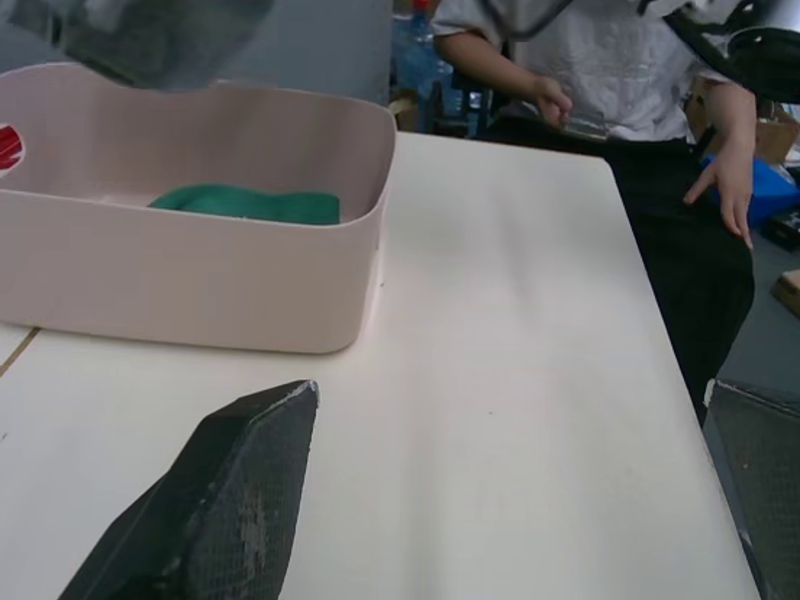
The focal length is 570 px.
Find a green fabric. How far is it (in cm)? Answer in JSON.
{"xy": [213, 199], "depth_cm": 37.9}
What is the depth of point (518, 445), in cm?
31.4
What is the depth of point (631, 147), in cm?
103.9
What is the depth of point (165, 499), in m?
0.062
